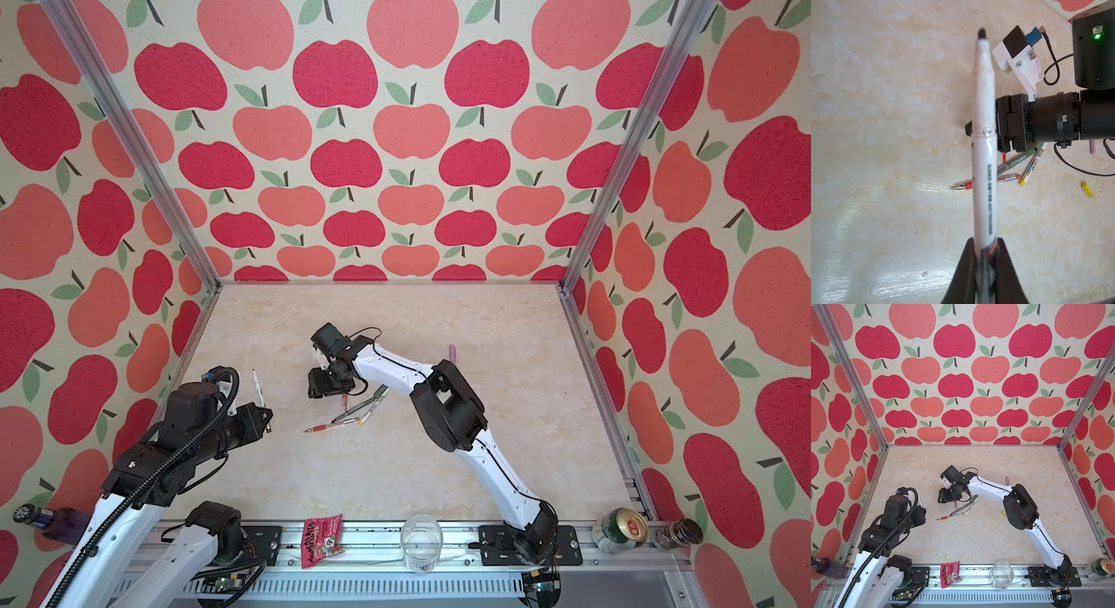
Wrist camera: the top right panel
What's the distance from my viewpoint to the yellow-ended pen at pixel (1030, 171) in mm? Leave out the unit. 328
Depth of the green pen at pixel (1013, 163) from the viewer in mm? Leave out the unit. 315
Estimate depth: the yellow cap at pixel (1088, 190). Answer in mm. Leave out the unit. 379
